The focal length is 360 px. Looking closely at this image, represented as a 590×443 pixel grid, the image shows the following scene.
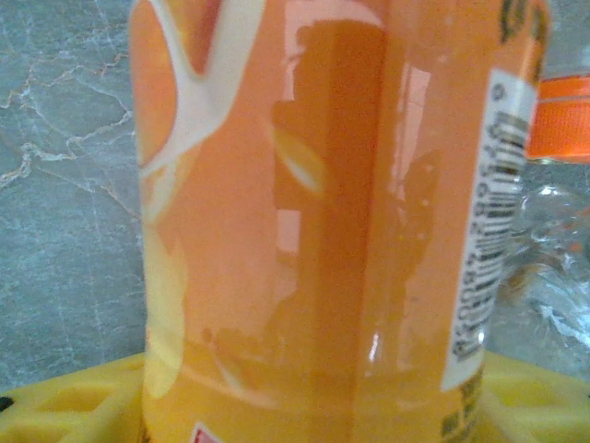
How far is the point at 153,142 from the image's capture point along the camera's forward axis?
0.059 metres

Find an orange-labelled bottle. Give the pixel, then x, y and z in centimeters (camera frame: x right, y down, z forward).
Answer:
(304, 232), at (0.2, 0.1, 5.0)

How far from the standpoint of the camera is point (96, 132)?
10.3 cm

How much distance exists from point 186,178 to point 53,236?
7.4 cm

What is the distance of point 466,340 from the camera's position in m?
0.057

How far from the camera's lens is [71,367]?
107 millimetres

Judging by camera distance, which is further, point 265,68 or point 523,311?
point 523,311

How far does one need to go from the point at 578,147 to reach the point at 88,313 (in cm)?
13.6

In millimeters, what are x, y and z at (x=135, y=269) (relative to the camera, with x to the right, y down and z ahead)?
(-46, 14, 107)

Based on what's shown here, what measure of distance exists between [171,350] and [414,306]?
0.127 feet

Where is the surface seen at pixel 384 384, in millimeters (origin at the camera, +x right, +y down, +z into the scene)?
(14, 23, 52)

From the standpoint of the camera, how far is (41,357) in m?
0.106

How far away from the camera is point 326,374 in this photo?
51 mm

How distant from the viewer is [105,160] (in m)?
0.104

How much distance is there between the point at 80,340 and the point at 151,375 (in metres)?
0.058

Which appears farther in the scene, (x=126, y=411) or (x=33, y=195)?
(x=33, y=195)

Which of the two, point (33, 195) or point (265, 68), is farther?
point (33, 195)

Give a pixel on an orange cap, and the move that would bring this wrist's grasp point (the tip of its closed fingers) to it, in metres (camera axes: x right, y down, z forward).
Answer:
(558, 114), offset (0.061, -0.060, -0.010)

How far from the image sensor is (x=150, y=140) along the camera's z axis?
0.059m
